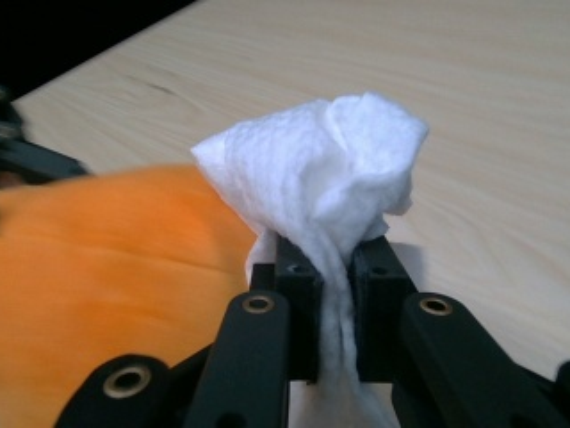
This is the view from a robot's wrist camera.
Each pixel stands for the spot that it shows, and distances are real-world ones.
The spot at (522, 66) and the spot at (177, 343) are 30.4 cm apart.
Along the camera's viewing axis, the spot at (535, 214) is 19.1 cm out.
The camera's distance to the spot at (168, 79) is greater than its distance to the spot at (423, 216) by 20.1 cm.
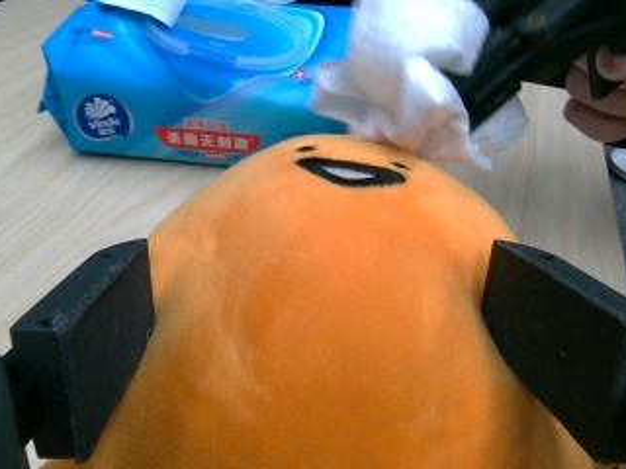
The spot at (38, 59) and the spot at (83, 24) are 16.8 cm apart.
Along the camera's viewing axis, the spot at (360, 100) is 14.6 cm out.
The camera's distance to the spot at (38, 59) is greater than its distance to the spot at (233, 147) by 10.9 cm.
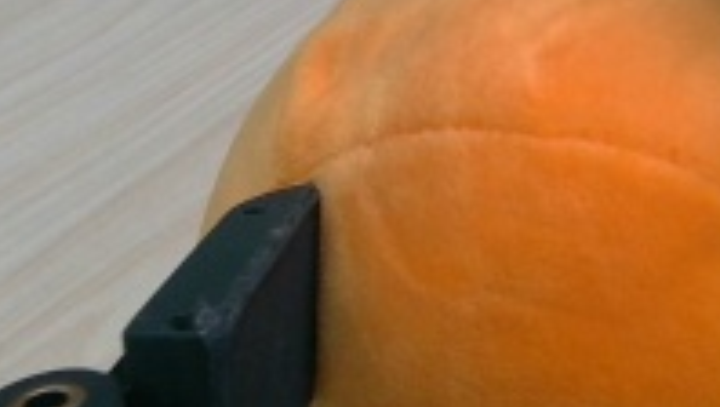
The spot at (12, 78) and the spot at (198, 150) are 8.5 cm apart.
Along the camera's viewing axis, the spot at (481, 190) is 7.7 cm out.
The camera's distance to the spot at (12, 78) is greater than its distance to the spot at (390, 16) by 19.9 cm.
